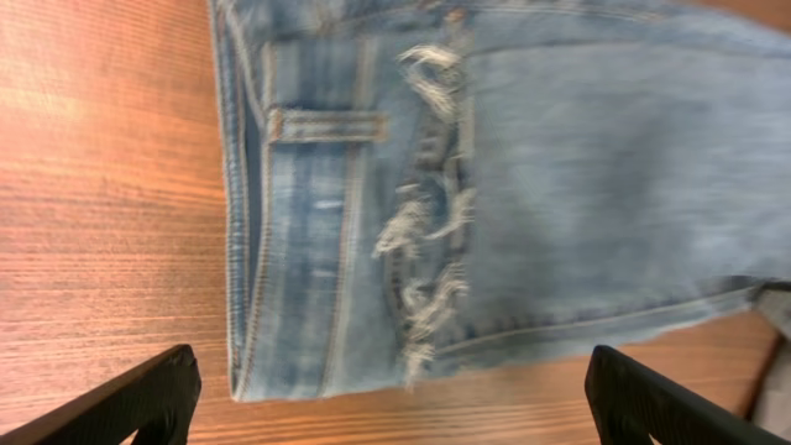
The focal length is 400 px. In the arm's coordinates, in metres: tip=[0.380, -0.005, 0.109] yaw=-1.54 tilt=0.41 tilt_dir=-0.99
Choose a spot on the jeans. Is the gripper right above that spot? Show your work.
Jeans: pixel (509, 158)
Spot straight below the gripper: (316, 240)
Gap right in the image ≈ 0.115 m
Gap up in the image ≈ 0.036 m
Image right, in the arm's axes = (cos(yaw), sin(yaw)) = (cos(-1.54), sin(-1.54)) = (0.031, -1.000)
Image up, in the arm's axes = (-sin(yaw), cos(yaw)) = (1.000, 0.031)
Move = gap right × image right + gap up × image up = 0.115 × (0.031, -1.000) + 0.036 × (1.000, 0.031) = (0.040, -0.114) m
Goal = tip + move = (0.380, -0.005) + (0.040, -0.114) = (0.420, -0.119) m
Distance to move = √(0.040² + (-0.114)²) = 0.121 m
Lined up (within 0.02 m)? 0.121 ≥ 0.02, so no
